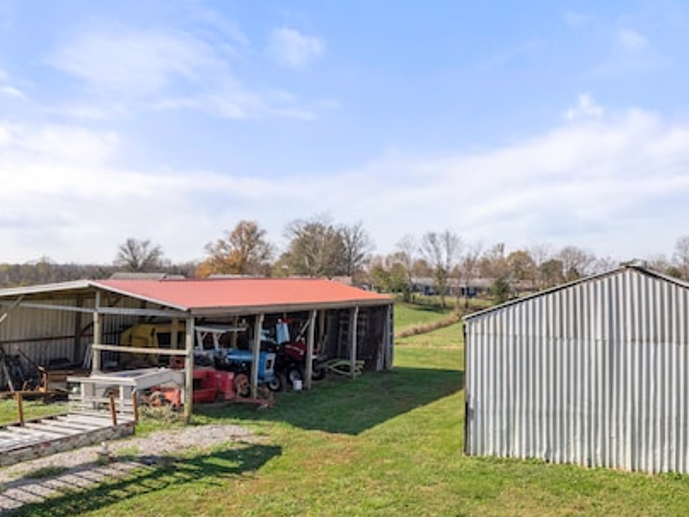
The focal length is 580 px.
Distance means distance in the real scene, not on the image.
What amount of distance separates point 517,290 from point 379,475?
5418 cm

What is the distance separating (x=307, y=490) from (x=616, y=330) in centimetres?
570

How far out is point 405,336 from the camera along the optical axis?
1422 inches

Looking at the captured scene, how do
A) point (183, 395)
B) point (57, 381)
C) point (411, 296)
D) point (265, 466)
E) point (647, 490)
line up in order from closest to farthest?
1. point (647, 490)
2. point (265, 466)
3. point (183, 395)
4. point (57, 381)
5. point (411, 296)

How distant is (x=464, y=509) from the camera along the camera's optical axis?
7729 mm

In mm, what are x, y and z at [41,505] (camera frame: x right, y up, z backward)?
(-4108, -3384, -8030)

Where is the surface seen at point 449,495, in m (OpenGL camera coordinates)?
(1.54, -3.48, -8.30)

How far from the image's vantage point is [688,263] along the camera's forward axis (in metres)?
70.2

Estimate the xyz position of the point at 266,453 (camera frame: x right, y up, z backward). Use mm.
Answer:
(-1422, -3617, -10728)

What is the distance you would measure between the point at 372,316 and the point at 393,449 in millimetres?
11604

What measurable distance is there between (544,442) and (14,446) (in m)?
8.29

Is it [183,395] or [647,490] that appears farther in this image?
[183,395]

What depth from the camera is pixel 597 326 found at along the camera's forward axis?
31.8ft

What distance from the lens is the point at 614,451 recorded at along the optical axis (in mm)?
9335

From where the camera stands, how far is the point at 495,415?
10278 millimetres

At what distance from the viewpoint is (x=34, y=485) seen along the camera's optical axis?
8.92 meters

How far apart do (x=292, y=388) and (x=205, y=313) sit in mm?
4529

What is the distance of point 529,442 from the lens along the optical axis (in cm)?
996

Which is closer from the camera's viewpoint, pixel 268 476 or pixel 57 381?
pixel 268 476

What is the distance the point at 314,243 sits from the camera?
65.6 m

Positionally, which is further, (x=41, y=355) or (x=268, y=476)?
(x=41, y=355)

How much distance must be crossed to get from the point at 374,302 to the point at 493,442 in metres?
11.5

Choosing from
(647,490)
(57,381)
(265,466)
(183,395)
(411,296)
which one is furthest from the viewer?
(411,296)
